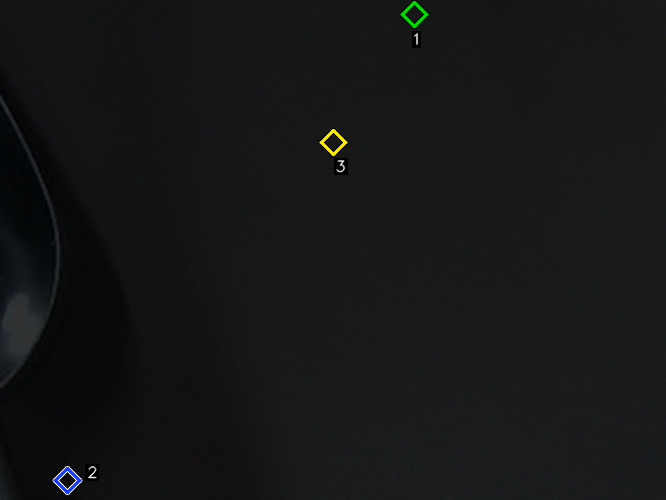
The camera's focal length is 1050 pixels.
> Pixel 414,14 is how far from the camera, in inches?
approx. 13.5 inches
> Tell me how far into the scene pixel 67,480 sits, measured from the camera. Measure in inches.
approx. 14.5 inches
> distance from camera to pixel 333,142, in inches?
approx. 13.7 inches
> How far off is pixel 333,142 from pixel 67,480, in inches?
approx. 5.8 inches
